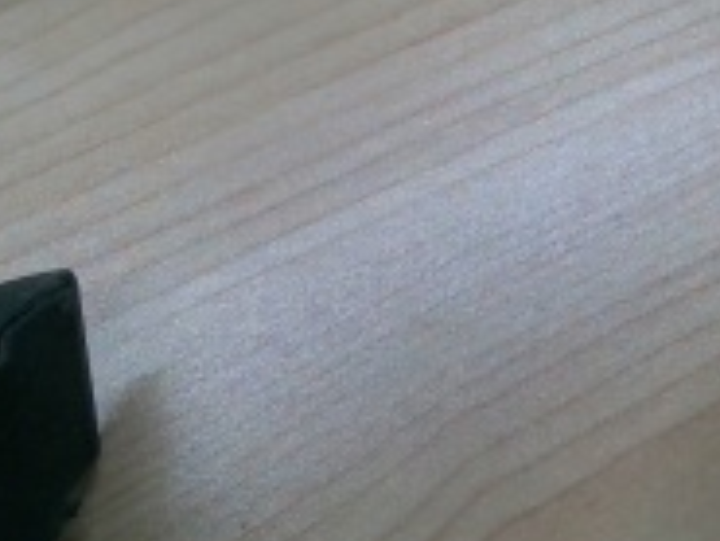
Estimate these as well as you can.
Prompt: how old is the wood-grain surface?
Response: can't tell from a photo

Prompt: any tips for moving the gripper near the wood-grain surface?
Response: approach slowly, avoid scraping it

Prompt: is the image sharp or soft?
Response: soft and grainy

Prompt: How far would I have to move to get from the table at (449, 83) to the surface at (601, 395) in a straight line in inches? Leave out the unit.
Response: 1.9

